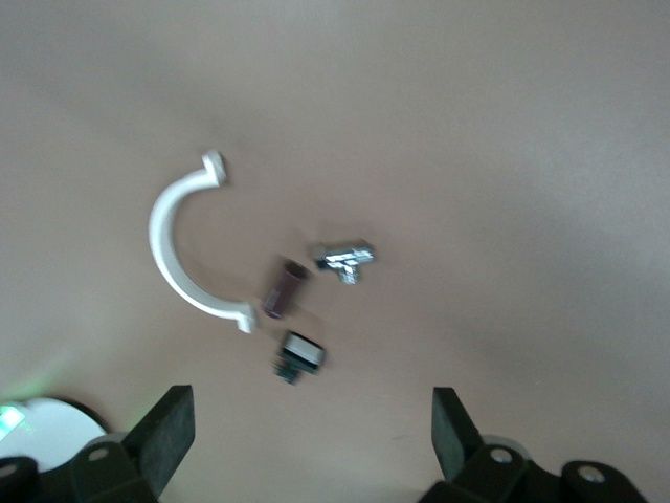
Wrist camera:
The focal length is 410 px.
In the pointing direction, the distance still to close between the jaws and the white clip at (162, 240) is 28.1 cm.
Looking down the gripper's axis, the fingertips are behind the small fitting at (345, 259) by 26.0 cm.
The horizontal and vertical correction to target the white clip at (162, 240) is 18.1 cm to the left and 5.5 cm up.
Depth aside, aligning with the small fitting at (345, 259) needs a move of 1.8 cm to the right and 3.6 cm up.
